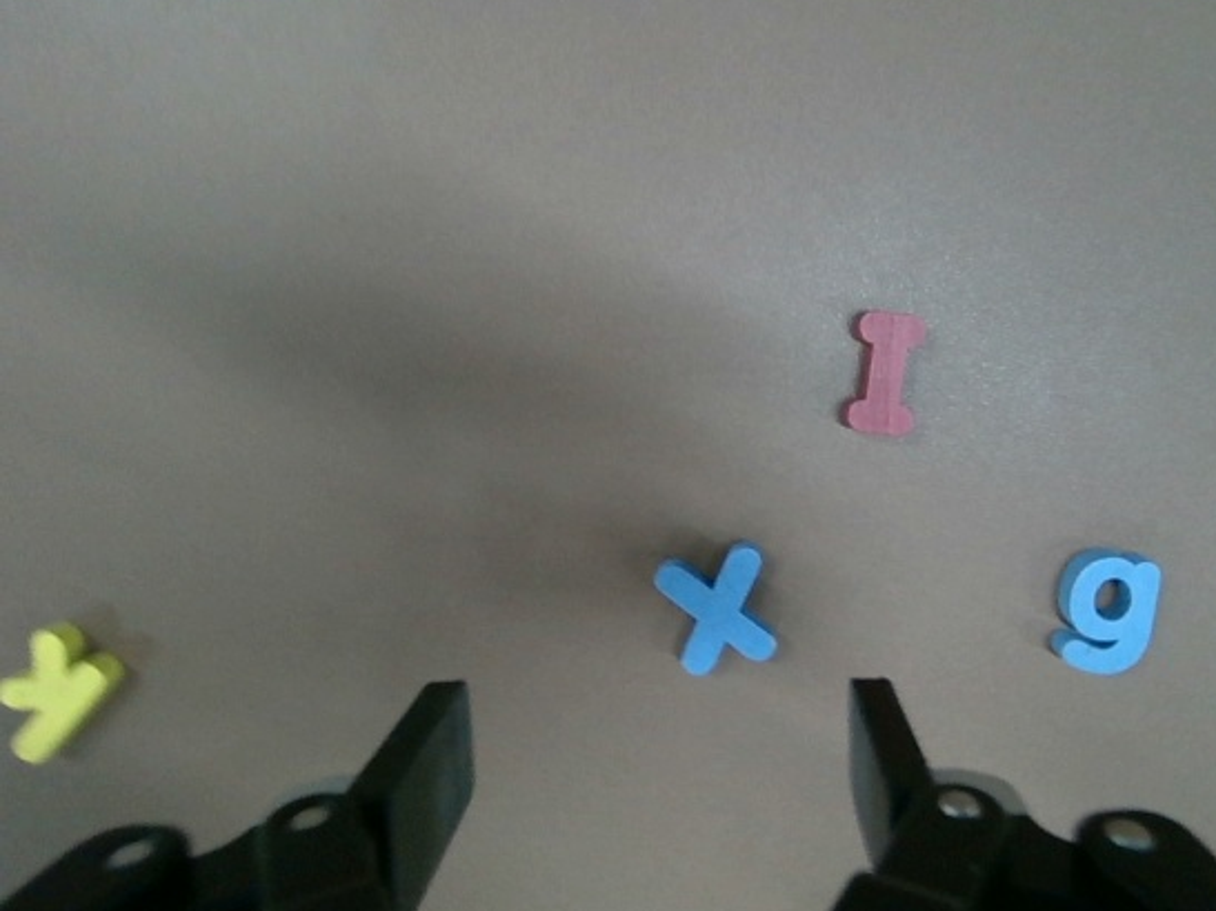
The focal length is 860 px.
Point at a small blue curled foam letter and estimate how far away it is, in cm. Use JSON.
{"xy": [1108, 636], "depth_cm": 22.9}
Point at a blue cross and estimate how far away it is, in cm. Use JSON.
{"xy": [714, 605], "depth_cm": 22.8}
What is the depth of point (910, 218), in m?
0.227
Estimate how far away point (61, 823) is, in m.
0.241
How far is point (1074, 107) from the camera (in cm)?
22.4
